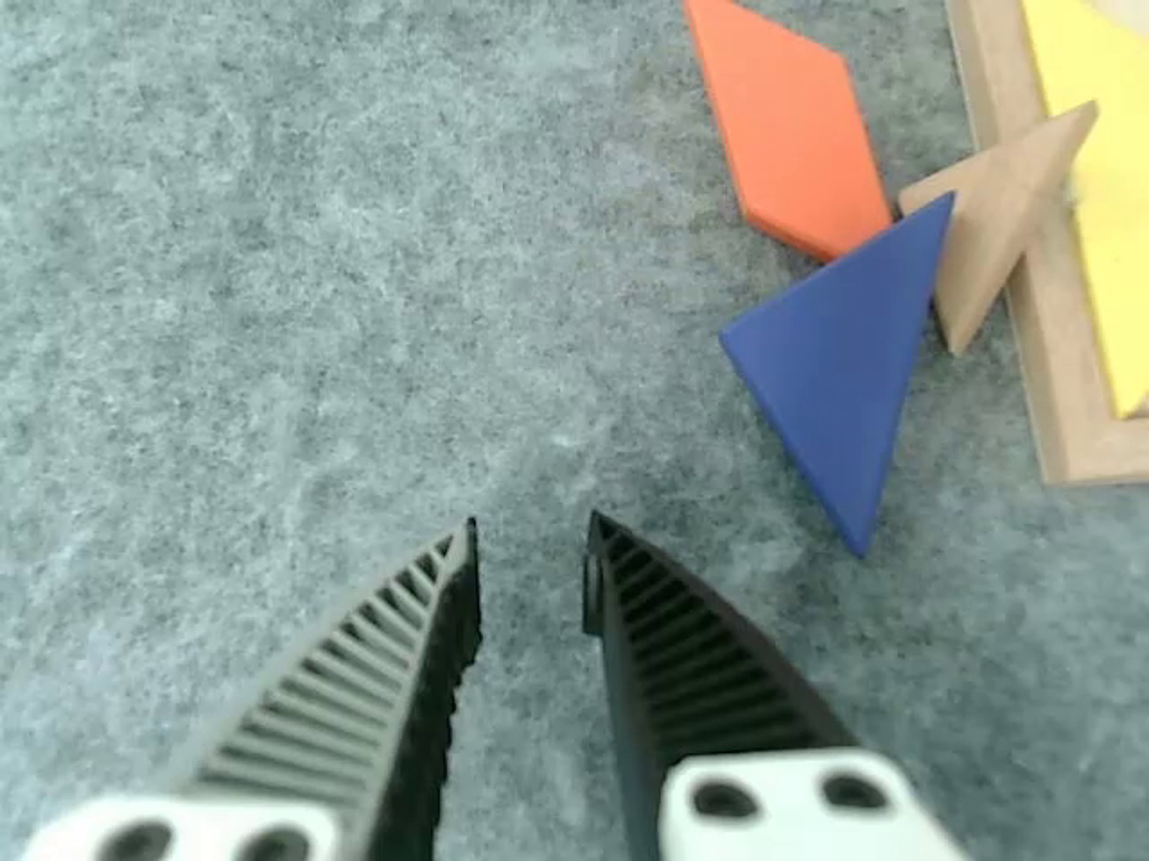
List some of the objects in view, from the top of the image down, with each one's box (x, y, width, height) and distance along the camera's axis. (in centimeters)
- yellow puzzle piece: [1023, 0, 126, 418]; 15.9 cm
- orange parallelogram block: [686, 0, 204, 260]; 15.6 cm
- wooden puzzle tray: [948, 0, 201, 484]; 14.3 cm
- wooden triangle block: [899, 102, 200, 253]; 14.5 cm
- blue triangle block: [720, 194, 235, 362]; 14.4 cm

